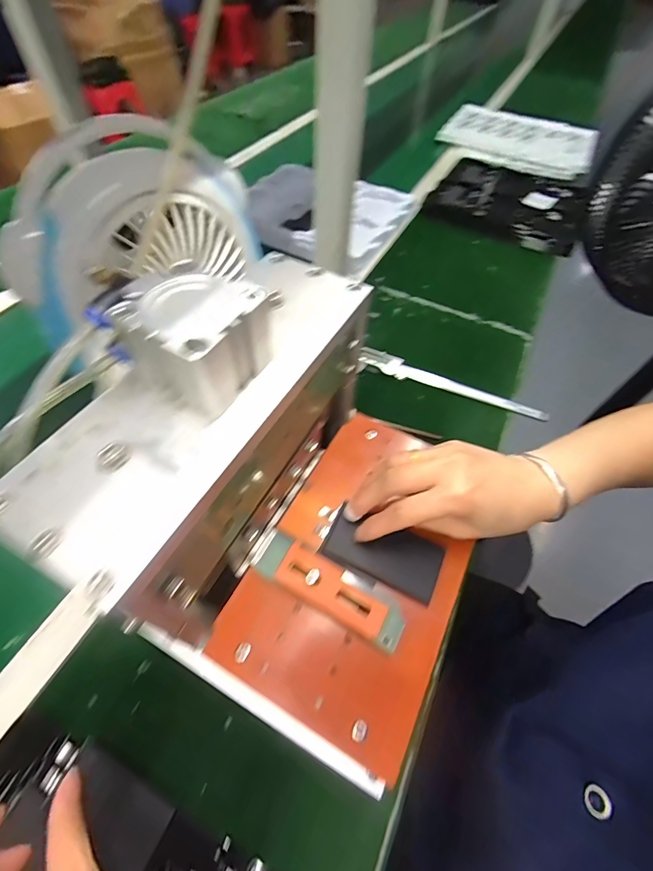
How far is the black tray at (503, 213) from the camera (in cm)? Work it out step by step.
Endpoints: (427, 195), (579, 230)
Real size ≈ 35.5 cm
Apparent size = √((579 - 427)² + (230 - 195)²) = 156 px
Focal length ≈ 380 px
Distance from the camera = focal length × real size / apparent size = 380 × 35.5 / 156 = 86.5 cm
